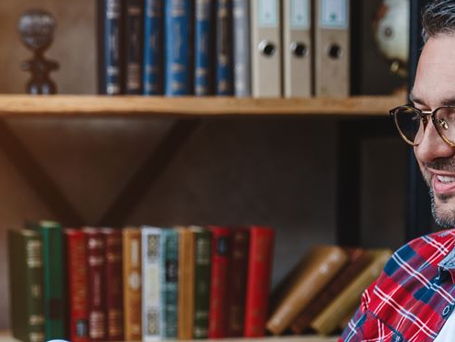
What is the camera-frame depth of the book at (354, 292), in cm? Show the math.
Opposite edges: (386, 249), (319, 335)
True size parallel to the image plane: about 23.0 cm
Size in the image = sqrt((386 - 319)^2 + (335 - 249)^2) = 109 px
Focal length: about 1210 px
Distance from the camera = focal length * true size / size in the image = 1210 * 23.0 / 109 = 255.3 cm
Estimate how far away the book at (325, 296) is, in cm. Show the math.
Opposite edges: (369, 250), (301, 334)
True size parallel to the image plane: about 23.2 cm
Size in the image = sqrt((369 - 301)^2 + (334 - 250)^2) = 108 px
Distance from the camera = focal length * true size / size in the image = 1210 * 23.2 / 108 = 259.9 cm
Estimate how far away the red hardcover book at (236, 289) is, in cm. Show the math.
Opposite edges: (240, 227), (235, 337)
True size parallel to the image plane: about 23.3 cm
Size in the image = sqrt((240 - 235)^2 + (337 - 227)^2) = 110 px
Distance from the camera = focal length * true size / size in the image = 1210 * 23.3 / 110 = 256.3 cm
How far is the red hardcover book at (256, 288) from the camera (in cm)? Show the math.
Opposite edges: (261, 225), (253, 337)
True size parallel to the image plane: about 23.7 cm
Size in the image = sqrt((261 - 253)^2 + (337 - 225)^2) = 112 px
Distance from the camera = focal length * true size / size in the image = 1210 * 23.7 / 112 = 256.0 cm
